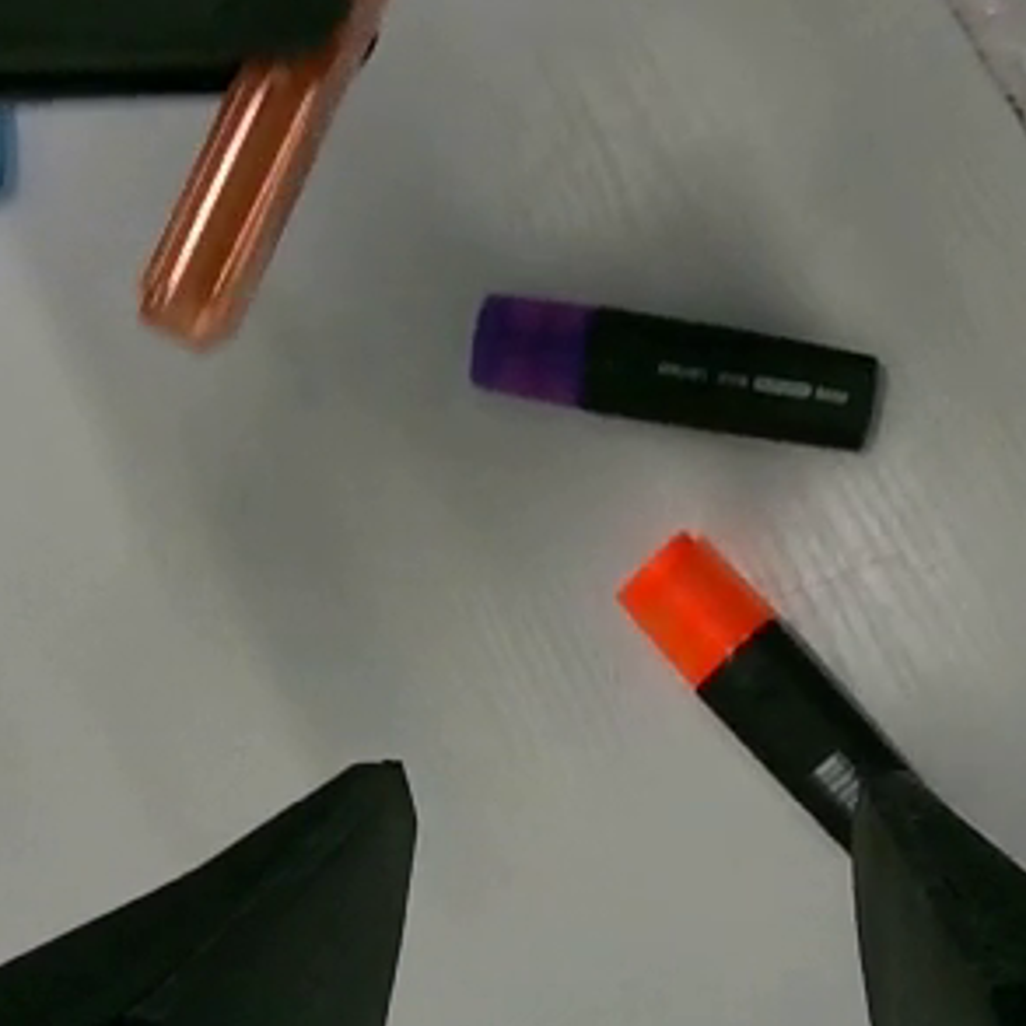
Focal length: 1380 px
Q: Because of the orange-ended highlighter at pixel 695,607, which side of the frame is the risky lane, right or left?
A: right
Q: Were the orange-ended highlighter at pixel 695,607 exchanged with an item placed at the very middle of the picture, in which direction, left or right, would the item be carried?
A: right
